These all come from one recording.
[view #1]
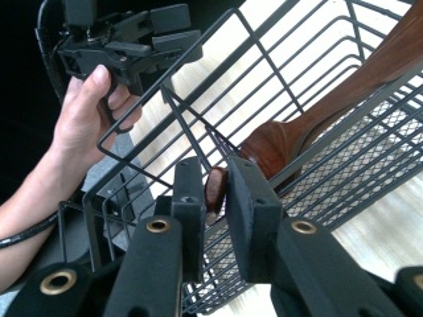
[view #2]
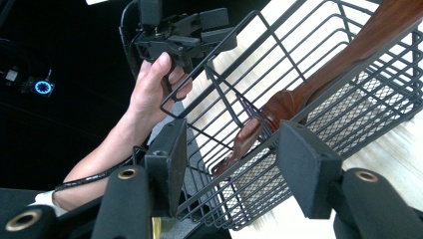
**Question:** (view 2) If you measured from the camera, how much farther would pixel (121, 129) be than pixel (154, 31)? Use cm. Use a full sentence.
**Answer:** Relative to the camera, pixel (121, 129) is deeper than pixel (154, 31) by 6.6 centimeters.

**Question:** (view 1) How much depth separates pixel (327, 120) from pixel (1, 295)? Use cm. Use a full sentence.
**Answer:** Pixel (1, 295) is more remote from the camera than pixel (327, 120) by 20.4 centimeters.

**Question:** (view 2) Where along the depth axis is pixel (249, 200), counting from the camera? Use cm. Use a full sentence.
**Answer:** The camera depth at pixel (249, 200) is 25.2 centimeters.

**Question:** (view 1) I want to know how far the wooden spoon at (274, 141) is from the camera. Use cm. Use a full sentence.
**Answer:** The depth of the wooden spoon at (274, 141) is 18.6 centimeters.

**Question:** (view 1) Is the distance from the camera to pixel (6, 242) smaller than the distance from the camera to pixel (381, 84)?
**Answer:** no

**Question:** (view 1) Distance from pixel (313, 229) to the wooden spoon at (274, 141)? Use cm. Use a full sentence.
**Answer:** The 3D distance between the wooden spoon at (274, 141) and pixel (313, 229) comes to 12.0 centimeters.

